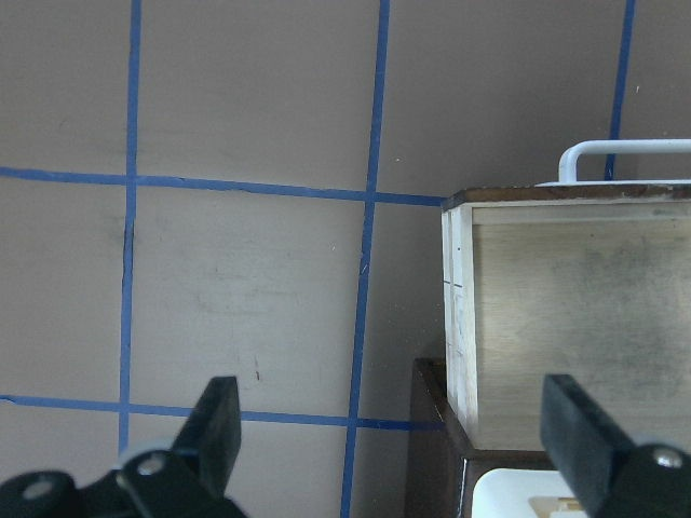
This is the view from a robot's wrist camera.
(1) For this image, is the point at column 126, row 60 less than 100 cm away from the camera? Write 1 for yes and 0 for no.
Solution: 1
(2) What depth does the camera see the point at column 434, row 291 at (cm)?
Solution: The point at column 434, row 291 sits about 51.6 cm away.
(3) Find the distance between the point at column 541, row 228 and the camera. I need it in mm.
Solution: Approximately 397 mm.
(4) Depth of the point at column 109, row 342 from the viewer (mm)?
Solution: Looks like 515 mm.
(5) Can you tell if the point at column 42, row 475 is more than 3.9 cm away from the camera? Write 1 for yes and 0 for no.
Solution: 1
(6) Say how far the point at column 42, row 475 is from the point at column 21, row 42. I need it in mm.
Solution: Best guess: 532 mm.
